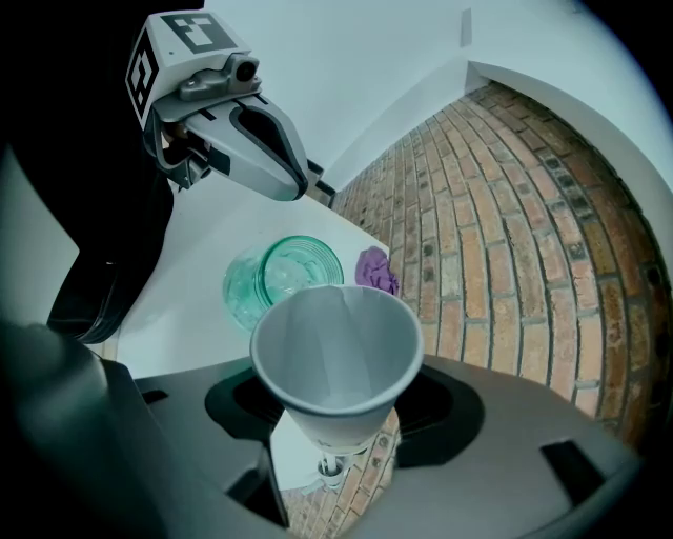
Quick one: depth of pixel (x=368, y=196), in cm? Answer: 86.9 cm
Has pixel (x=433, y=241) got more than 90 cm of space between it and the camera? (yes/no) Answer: no
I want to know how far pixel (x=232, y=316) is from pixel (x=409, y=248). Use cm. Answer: 50.8 cm
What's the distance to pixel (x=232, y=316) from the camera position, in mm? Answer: 259 mm
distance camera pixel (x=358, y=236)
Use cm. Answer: 47.9 cm
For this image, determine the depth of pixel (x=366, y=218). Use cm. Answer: 79.3 cm
